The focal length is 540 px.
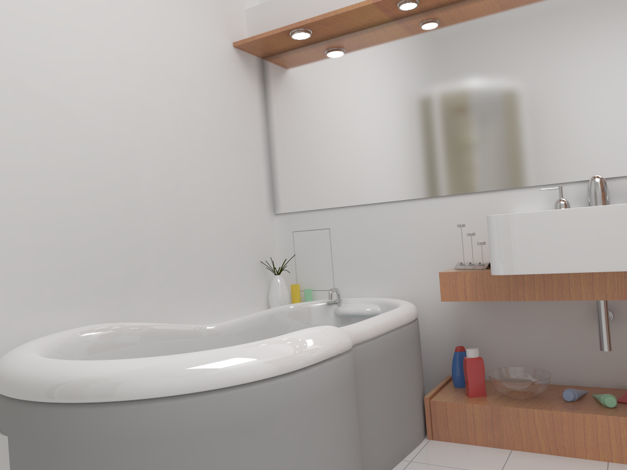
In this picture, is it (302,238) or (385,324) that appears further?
(302,238)

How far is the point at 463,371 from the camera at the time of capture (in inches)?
95.6

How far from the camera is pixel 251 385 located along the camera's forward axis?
1.23 metres

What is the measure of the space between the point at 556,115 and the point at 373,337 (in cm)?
125

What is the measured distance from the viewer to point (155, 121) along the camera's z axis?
7.68ft

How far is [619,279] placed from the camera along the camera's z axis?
6.30 feet

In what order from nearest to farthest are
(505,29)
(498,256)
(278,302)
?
(498,256)
(505,29)
(278,302)

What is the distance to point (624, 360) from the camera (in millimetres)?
2236

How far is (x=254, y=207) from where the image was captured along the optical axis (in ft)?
9.57

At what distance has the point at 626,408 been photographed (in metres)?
2.01

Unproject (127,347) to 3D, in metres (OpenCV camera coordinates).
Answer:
(-0.66, 0.40, 1.94)

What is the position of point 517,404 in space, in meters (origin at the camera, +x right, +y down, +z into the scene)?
(0.81, 0.67, 2.15)

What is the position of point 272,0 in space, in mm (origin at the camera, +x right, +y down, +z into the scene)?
(-216, -1245, 2878)

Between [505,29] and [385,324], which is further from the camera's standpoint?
[505,29]

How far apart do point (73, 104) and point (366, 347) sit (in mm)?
1390

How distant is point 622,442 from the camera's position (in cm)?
194

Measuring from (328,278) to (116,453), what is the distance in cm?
186

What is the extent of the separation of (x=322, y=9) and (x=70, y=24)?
1237 mm

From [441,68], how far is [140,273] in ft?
5.42

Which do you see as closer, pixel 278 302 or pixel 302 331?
pixel 302 331

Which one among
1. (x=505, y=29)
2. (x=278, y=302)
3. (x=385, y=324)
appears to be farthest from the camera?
(x=278, y=302)

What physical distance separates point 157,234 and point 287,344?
1181 millimetres

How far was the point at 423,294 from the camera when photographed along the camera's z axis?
2.66 m
